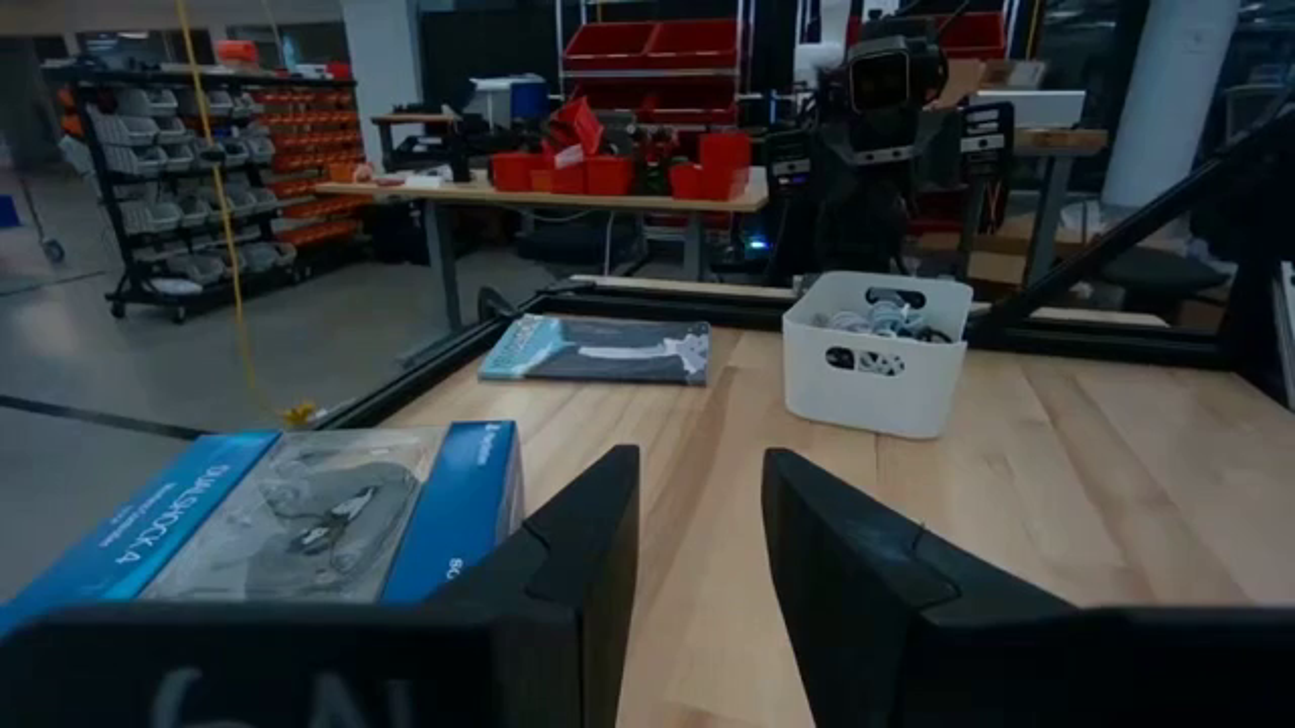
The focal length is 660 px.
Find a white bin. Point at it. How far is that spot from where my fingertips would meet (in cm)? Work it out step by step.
Where the fingertips would meet: pixel (712, 483), depth ≈ 11.0 cm
White bin: pixel (897, 403), depth ≈ 49.2 cm
Forward = object depth - fingertip depth = 49.2 - 11.0 = 38.2 cm
Right of the fingertips ≈ 17.4 cm
Down from the fingertips ≈ 0.6 cm
Total distance = √(forward² + right² + down²) = √(38.2² + 17.4² + 0.6²) = 42.0 cm
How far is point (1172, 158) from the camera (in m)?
3.637
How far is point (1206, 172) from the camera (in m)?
0.599
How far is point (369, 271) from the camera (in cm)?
441.9
